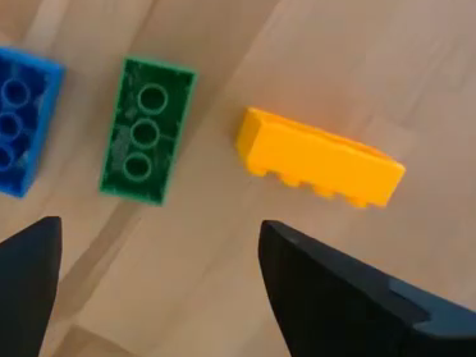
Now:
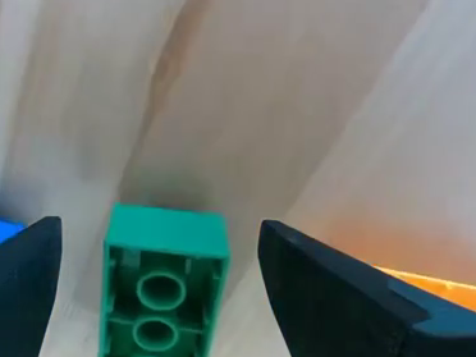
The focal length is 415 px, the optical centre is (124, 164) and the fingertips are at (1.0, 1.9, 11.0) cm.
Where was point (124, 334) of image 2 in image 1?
[124, 139]
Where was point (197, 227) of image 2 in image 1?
[179, 62]
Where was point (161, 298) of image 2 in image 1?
[151, 107]
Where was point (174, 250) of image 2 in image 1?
[164, 65]
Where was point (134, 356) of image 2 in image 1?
[129, 154]
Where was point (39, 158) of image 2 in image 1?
[82, 21]
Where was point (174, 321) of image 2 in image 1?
[158, 126]
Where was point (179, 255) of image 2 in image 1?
[167, 69]
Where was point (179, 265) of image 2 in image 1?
[166, 79]
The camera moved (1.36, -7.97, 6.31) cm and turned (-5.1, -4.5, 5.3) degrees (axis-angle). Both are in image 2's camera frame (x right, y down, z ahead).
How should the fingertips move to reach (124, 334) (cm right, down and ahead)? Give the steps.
Match in image 1: (124, 139)
Lens distortion: small
With the camera's turn undone = (124, 139) rotated by (5.1, 4.5, -5.3) degrees = (153, 100)
Shift in y = 100 - 334 = -234 px
Pixels from centre = 100 - 164 = -64 px
Depth = (focal length * move down - pixels from centre * move ahead) / shift = (415 * (-7.97) - (-64) * 6.31) / (-234) = (-3307.55 - (-403.84)) / (-234) = -2903.71 / (-234) = 12.4 cm
Right of the camera = (x - centre x) * depth / focal length = (124 - 124) * 12.4 / 415 = 0.0 cm
Down from the camera = (y - centre y) * depth / focal length = (334 - 164) * 12.4 / 415 = 5.1 cm
From the fingertips = (right, down, depth) - fingertips = (0.0, 5.1, 12.4) - (1.0, 1.9, 11.0) = (-1.0, 3.2, 1.4) cm
Between the fingers? no
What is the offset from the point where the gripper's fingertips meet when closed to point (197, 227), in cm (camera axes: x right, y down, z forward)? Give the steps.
Match in image 1: (179, 62)
Lens distortion: small
With the camera's turn undone = (179, 62) rotated by (5.1, 4.5, -5.3) degrees = (203, 14)
Shift in y = 14 - 227 = -213 px
Pixels from centre = 14 - 164 = -150 px
Depth = (focal length * move down - pixels from centre * move ahead) / shift = (415 * (-7.97) - (-150) * 6.31) / (-213) = (-3307.55 - (-946.5)) / (-213) = -2361.05 / (-213) = 11.1 cm
Right of the camera = (x - centre x) * depth / focal length = (197 - 124) * 11.1 / 415 = 2.0 cm
Down from the camera = (y - centre y) * depth / focal length = (227 - 164) * 11.1 / 415 = 1.7 cm
From the fingertips = (right, down, depth) - fingertips = (2.0, 1.7, 11.1) - (1.0, 1.9, 11.0) = (1.0, -0.2, 0.1) cm
Between the fingers? yes
